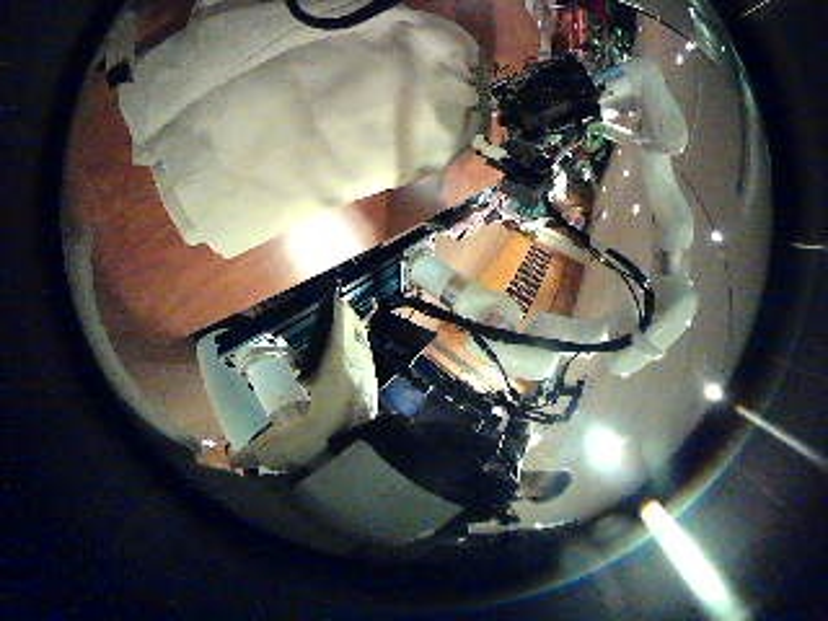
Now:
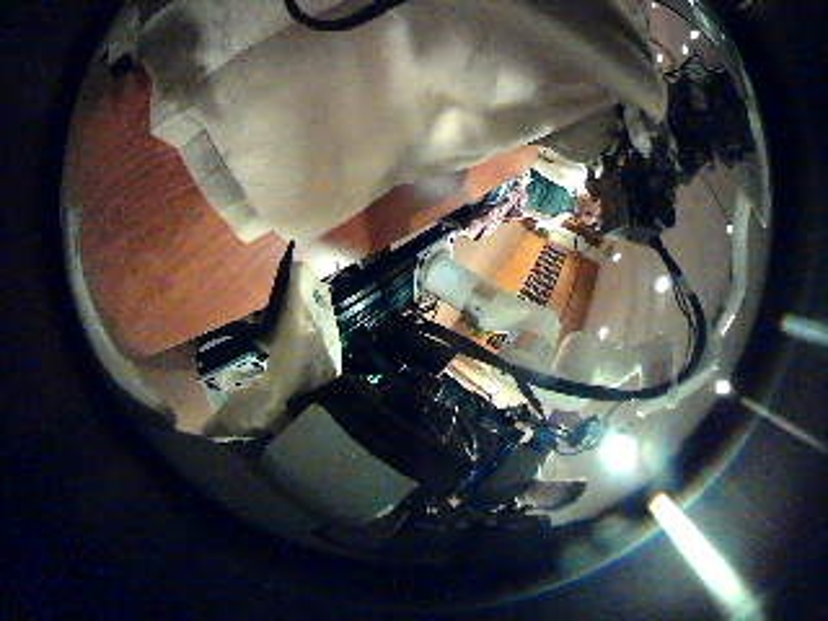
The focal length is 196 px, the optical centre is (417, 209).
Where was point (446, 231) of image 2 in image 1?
[429, 232]
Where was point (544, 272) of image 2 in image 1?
[531, 272]
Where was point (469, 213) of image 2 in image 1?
[454, 215]
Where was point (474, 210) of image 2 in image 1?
[458, 213]
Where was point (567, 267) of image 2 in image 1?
[554, 267]
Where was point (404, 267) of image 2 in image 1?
[393, 261]
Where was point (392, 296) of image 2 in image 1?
[382, 285]
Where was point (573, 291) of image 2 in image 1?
[558, 289]
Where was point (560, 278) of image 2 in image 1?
[546, 276]
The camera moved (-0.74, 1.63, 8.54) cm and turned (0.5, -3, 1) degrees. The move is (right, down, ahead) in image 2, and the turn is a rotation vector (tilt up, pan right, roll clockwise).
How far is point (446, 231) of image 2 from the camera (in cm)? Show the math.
Same point in image 1: (429, 232)
Lens distortion: small
With the camera's turn undone = (429, 232) rotated by (-0.5, 3, -1) degrees = (440, 234)
Shift in x = 440 - 446 = -6 px, too small to triangulate
Estimated depth ≈ 46.3 cm
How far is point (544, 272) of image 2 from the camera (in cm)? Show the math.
Same point in image 1: (531, 272)
Lens distortion: too large to triangulate
Estimated depth ≈ 486.2 cm
